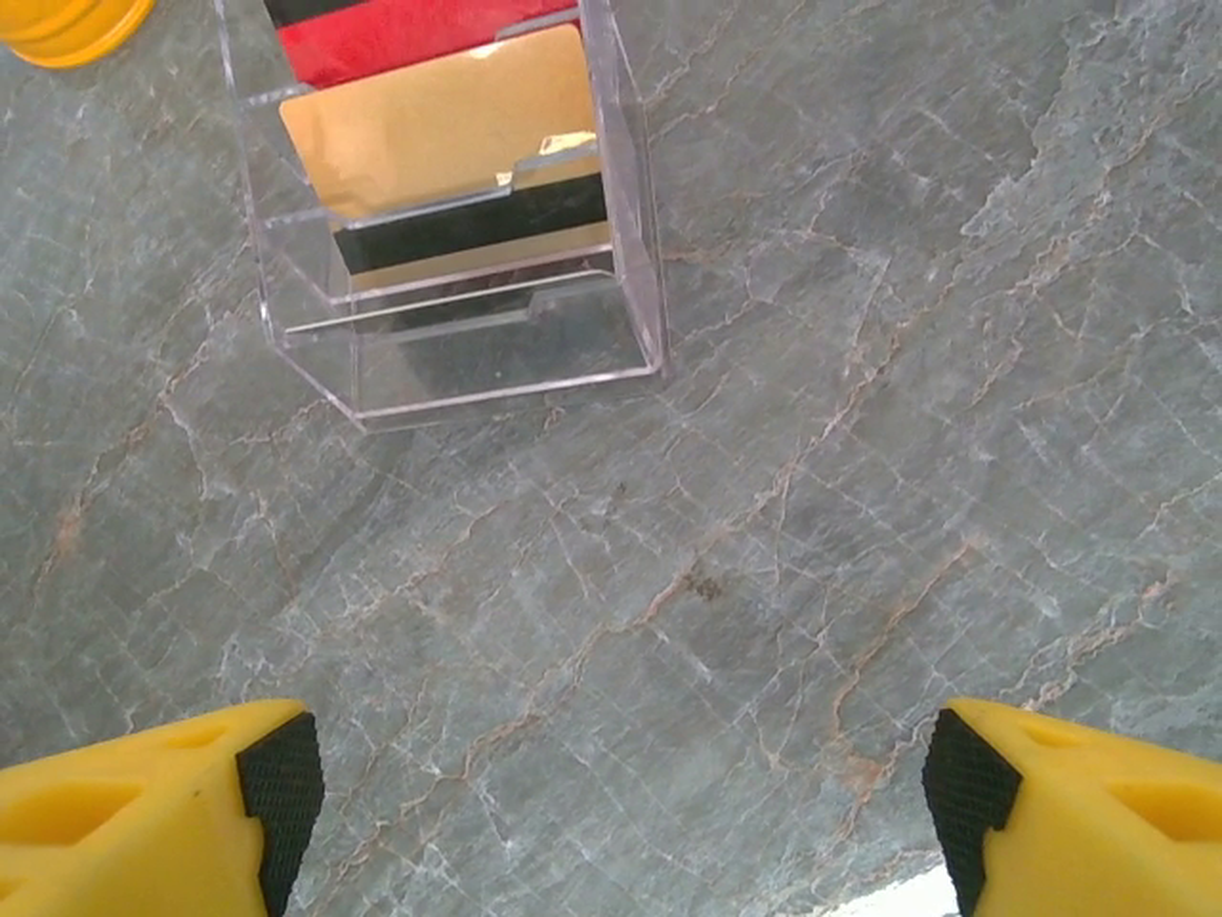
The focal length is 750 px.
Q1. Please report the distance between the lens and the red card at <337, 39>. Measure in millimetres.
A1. About 198 mm.

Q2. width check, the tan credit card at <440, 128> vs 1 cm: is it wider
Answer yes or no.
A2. Yes.

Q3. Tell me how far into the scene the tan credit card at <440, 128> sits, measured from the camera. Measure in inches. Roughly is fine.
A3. About 8 in.

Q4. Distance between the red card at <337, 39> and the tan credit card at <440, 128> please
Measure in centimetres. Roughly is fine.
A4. About 4 cm.

